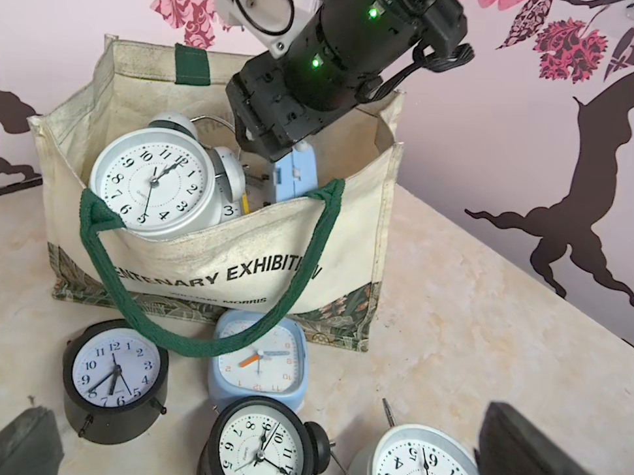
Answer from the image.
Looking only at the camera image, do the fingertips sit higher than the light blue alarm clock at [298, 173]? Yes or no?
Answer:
no
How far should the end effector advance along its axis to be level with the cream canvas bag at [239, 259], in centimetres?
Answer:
about 20.6 centimetres
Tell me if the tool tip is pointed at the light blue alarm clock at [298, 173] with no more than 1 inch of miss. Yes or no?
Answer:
no
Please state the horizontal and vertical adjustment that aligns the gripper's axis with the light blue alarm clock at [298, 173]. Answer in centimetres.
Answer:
2.8 centimetres right, 5.3 centimetres down
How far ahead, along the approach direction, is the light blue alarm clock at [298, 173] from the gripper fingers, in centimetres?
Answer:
about 23.4 centimetres
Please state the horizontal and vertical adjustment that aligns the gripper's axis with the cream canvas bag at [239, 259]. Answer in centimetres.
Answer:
1.6 centimetres left, 10.6 centimetres down
